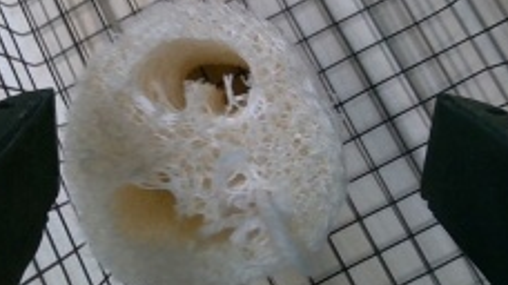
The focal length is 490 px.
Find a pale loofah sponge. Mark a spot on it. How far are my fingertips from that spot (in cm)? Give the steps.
Where the fingertips would meet: at (231, 108), depth ≈ 11.2 cm
Pale loofah sponge: at (206, 172), depth ≈ 9.7 cm
Ahead = object depth − fingertip depth = 9.7 − 11.2 = -1.5 cm
Right of the fingertips ≈ -0.6 cm
Down from the fingertips ≈ 1.2 cm
Distance = √(ahead² + right² + down²) = √((-1.5)² + (-0.6)² + 1.2²) = 2.0 cm
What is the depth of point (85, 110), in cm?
10.0
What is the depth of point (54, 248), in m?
0.163
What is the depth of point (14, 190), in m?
0.078
